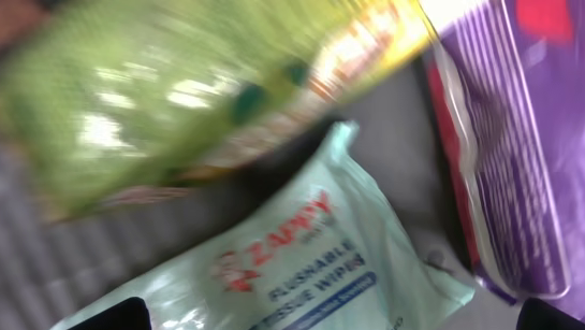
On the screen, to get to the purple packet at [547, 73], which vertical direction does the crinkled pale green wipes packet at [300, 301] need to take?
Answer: up
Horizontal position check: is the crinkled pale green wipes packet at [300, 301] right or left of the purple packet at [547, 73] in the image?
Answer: left
